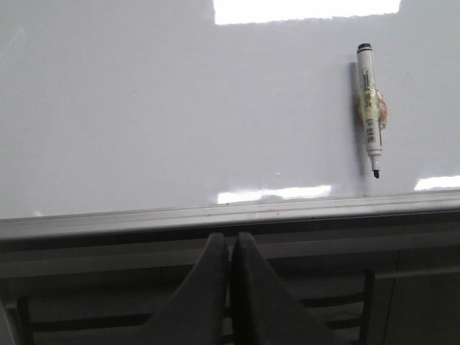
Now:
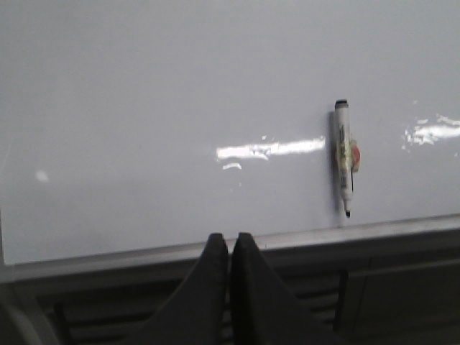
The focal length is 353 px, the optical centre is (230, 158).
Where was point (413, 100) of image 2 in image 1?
[444, 53]
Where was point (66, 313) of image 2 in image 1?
[29, 308]
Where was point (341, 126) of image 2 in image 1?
[365, 72]
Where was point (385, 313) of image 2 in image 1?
[421, 333]
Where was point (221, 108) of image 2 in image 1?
[224, 55]
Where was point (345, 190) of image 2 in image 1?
[372, 144]
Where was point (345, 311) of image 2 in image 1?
[372, 327]
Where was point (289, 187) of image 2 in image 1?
[304, 146]
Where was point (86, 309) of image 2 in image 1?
[54, 303]
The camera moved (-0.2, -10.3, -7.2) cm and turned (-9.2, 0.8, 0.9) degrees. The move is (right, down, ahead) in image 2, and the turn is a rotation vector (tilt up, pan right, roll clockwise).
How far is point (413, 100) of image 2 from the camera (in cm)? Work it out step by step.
In image 1: (444, 53)
Lens distortion: small
Without the rotation = (444, 53) rotated by (9.2, -0.8, -0.9) degrees = (449, -15)
Disparity in y = -15 - 100 = -115 px
Pixels from centre = -15 - 158 = -173 px
Depth = (focal length * move down - pixels from centre * move ahead) / disparity = (353 * (-10.3) - (-173) * (-7.2)) / (-115) = (-3635.9 - 1245.6) / (-115) = -4881.5 / (-115) = 42.4 cm
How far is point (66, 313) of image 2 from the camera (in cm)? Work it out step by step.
In image 1: (29, 308)
Lens distortion: small
Without the rotation = (29, 308) rotated by (9.2, -0.8, -0.9) degrees = (35, 249)
Disparity in y = 249 - 313 = -64 px
Pixels from centre = 249 - 158 = 91 px
Depth = (focal length * move down - pixels from centre * move ahead) / disparity = (353 * (-10.3) - 91 * (-7.2)) / (-64) = (-3635.9 - (-655.2)) / (-64) = -2980.7 / (-64) = 46.6 cm
